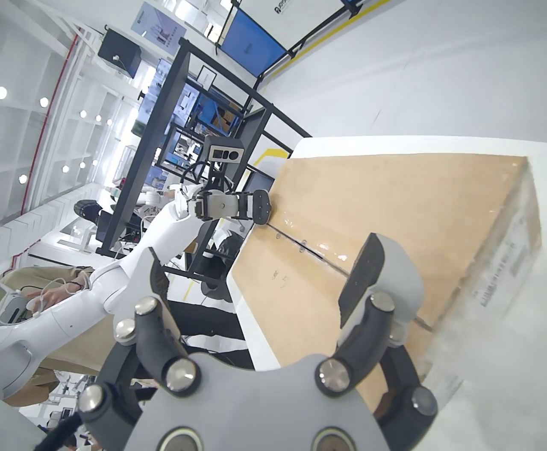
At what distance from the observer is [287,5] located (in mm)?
1862

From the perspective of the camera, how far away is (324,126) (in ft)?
5.214

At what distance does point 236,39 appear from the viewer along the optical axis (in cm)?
257.3

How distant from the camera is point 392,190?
0.178m

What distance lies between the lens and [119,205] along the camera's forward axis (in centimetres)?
74.7

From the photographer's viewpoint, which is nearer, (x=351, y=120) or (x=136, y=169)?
(x=136, y=169)

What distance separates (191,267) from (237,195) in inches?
23.93

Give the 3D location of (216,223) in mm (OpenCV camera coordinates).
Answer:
(-210, -4, 826)

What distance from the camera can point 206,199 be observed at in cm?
33.4

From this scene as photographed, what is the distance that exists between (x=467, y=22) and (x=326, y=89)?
3.276 ft

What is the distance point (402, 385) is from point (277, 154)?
214.6cm

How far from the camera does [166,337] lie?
0.225 feet

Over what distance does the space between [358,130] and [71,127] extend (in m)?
5.412

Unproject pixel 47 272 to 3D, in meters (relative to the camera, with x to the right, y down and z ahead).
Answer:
(-0.757, 0.158, 0.673)

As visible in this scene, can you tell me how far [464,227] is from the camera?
0.125 m

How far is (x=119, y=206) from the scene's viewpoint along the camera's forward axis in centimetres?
74.7

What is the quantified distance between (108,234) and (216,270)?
782 mm

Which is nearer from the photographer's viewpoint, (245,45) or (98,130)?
(245,45)

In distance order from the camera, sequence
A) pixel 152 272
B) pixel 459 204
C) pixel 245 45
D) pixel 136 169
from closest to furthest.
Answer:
pixel 152 272, pixel 459 204, pixel 136 169, pixel 245 45

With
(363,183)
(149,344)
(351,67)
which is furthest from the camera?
(351,67)

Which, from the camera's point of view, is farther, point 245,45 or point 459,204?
point 245,45

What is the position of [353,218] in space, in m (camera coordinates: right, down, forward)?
(0.082, -0.006, 0.201)
